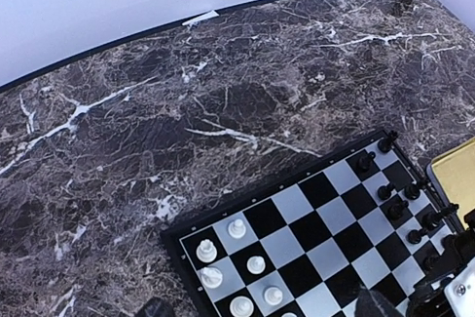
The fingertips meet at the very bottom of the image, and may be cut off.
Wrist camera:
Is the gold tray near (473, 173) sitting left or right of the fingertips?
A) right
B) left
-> A
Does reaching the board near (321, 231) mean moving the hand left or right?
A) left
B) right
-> B
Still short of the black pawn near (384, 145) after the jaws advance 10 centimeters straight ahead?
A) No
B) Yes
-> B
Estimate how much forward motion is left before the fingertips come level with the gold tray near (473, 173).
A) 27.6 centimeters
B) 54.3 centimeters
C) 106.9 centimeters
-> A
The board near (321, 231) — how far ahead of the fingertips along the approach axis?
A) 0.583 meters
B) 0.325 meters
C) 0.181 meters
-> C
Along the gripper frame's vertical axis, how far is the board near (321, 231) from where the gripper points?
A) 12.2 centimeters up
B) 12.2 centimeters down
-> B
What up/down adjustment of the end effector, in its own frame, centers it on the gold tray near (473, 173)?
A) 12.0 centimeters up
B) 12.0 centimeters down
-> B
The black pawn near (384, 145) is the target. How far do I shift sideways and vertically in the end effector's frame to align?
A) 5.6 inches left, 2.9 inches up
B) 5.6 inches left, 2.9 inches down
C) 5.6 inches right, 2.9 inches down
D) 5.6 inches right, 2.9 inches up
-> C
